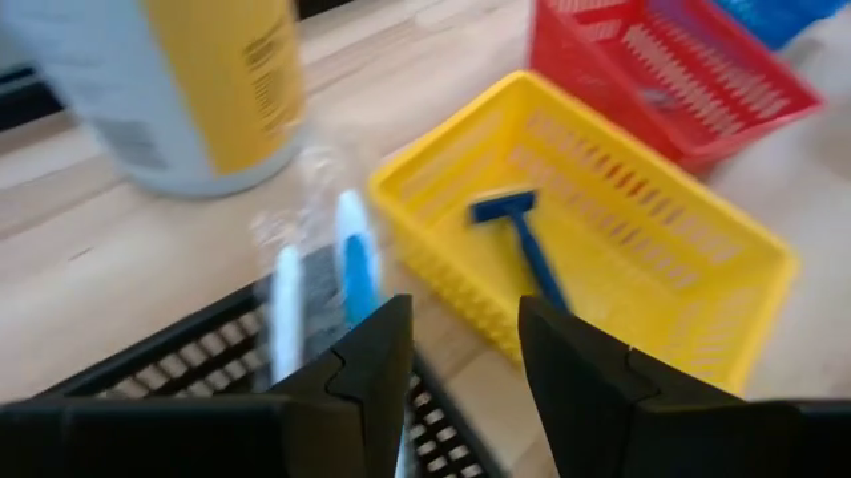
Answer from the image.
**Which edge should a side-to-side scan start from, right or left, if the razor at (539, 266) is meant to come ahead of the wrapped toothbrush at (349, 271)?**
Right

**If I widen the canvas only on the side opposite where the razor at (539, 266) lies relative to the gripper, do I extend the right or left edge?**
Left

